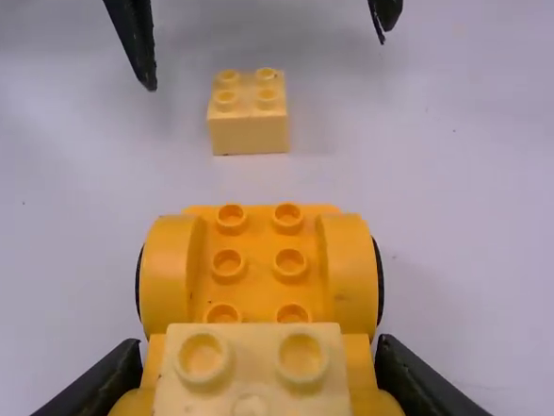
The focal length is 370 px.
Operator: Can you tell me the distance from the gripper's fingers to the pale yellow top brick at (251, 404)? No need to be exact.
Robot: 4 centimetres.
